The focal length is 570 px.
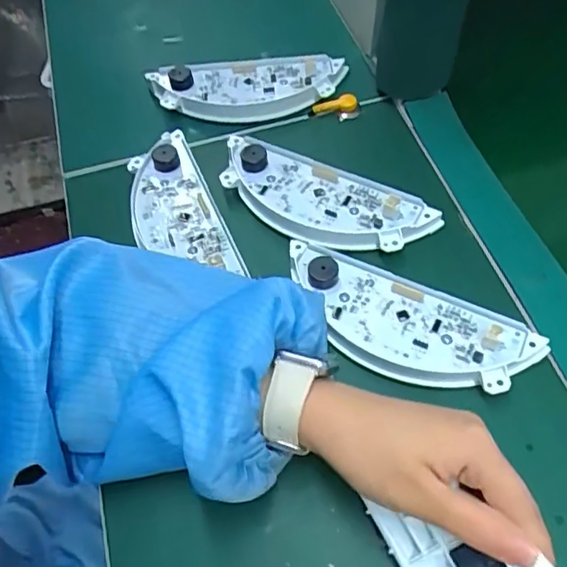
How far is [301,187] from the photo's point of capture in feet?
1.462

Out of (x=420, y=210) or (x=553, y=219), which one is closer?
(x=420, y=210)

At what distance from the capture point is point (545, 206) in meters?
0.848

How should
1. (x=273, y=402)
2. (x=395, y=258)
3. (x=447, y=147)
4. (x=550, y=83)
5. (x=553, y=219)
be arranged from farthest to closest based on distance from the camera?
(x=550, y=83), (x=553, y=219), (x=447, y=147), (x=395, y=258), (x=273, y=402)

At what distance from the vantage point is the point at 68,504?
1.677 ft

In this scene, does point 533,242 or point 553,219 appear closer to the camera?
point 533,242

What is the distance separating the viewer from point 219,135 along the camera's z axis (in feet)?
1.680

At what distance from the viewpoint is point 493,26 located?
92.5 centimetres

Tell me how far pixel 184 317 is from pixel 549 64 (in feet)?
3.430

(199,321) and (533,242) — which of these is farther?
(533,242)

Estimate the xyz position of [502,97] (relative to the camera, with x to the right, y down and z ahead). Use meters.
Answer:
(0.420, -0.355, 1.086)

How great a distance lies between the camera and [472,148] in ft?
1.558

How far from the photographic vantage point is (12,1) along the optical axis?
5.129 ft

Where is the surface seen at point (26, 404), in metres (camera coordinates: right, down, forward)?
(-0.133, 0.063, 0.294)

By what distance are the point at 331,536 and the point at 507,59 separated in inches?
37.68

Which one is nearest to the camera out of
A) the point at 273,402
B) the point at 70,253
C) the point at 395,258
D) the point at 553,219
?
the point at 273,402

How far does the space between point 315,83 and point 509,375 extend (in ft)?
1.012

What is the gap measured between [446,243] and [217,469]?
10.00 inches

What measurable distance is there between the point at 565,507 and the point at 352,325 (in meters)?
0.162

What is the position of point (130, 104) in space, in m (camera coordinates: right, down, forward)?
(-0.221, -0.258, 0.816)

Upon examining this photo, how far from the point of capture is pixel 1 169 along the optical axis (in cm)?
162.3

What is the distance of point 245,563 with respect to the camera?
31.8 cm

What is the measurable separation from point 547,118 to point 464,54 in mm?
337
